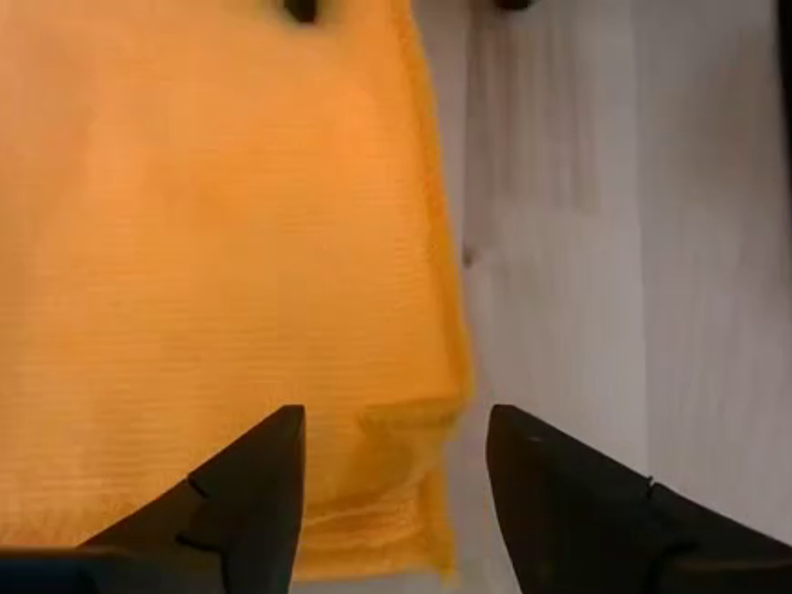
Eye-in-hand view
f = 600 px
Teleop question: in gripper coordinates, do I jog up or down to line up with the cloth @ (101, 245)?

Move up.

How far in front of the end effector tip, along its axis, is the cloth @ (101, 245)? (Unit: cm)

Around 3.1 cm to go.

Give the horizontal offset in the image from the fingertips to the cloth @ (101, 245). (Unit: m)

It's 0.062 m left.

